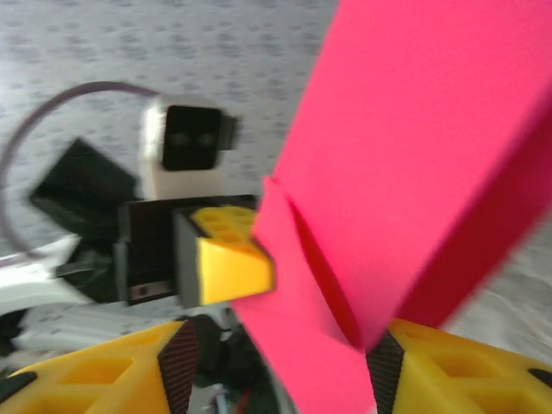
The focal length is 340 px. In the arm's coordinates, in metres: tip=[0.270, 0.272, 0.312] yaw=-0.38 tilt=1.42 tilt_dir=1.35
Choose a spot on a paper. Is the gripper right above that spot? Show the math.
Paper: pixel (414, 129)
Spot straight below the gripper: (354, 373)
Gap right in the picture ≈ 0.059 m
Gap up in the picture ≈ 0.019 m
Picture right, in the arm's axes = (cos(yaw), sin(yaw)) = (cos(-0.38), sin(-0.38)) = (0.929, -0.371)
Picture up, in the arm's axes = (-sin(yaw), cos(yaw)) = (0.371, 0.929)
Move = gap right * picture right + gap up * picture up = 0.059 * (0.929, -0.371) + 0.019 * (0.371, 0.929) = (0.062, -0.004) m
New position = tip + move = (0.270, 0.272) + (0.062, -0.004) = (0.332, 0.268) m
Length of the move = sqrt(0.062^2 + (-0.004)^2) = 0.062 m
Lined up (within 0.02 m)? 0.062 >= 0.02, so no
